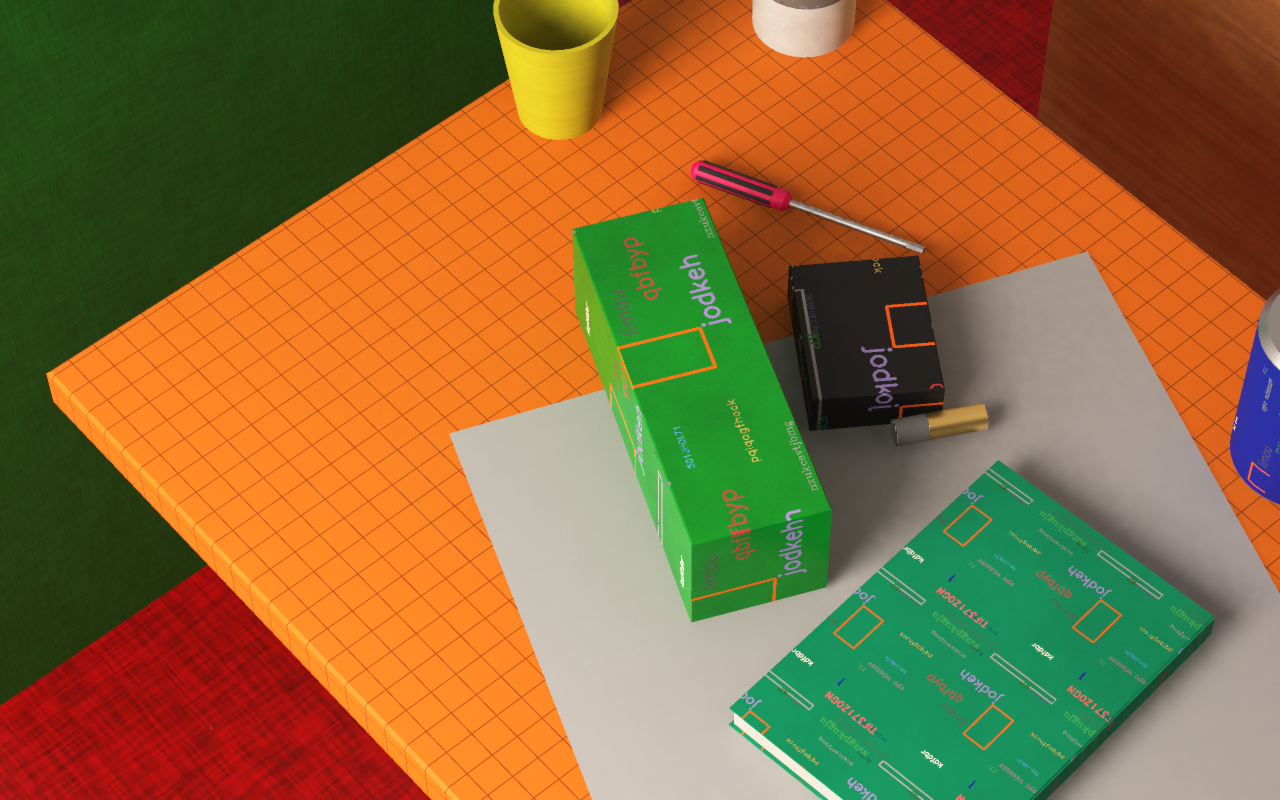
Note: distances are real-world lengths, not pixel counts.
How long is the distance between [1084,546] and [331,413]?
403 mm

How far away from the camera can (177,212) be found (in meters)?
2.112

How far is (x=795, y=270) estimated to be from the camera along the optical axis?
1720 millimetres

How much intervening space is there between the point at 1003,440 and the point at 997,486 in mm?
45

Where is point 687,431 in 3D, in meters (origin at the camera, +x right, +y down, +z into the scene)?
(0.024, 0.016, 1.604)

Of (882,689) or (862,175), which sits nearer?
(882,689)

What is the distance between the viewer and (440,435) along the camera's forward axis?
1.692 meters

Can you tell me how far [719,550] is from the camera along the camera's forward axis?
5.165 ft

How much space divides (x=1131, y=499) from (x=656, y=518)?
0.248m

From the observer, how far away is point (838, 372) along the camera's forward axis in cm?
167.9

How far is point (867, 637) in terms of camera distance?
5.233 feet

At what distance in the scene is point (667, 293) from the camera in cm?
165.6

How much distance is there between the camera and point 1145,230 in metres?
1.772

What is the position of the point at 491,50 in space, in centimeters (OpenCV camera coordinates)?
(-10.4, -24.5, 224.2)

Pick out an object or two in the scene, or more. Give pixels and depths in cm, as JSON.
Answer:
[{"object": "screwdriver", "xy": [779, 199], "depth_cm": 177.3}, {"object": "cup", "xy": [557, 61], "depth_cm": 174.9}]

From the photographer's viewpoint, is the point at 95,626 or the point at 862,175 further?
the point at 95,626

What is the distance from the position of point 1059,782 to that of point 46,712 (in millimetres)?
1007

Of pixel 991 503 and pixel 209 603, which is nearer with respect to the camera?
pixel 991 503
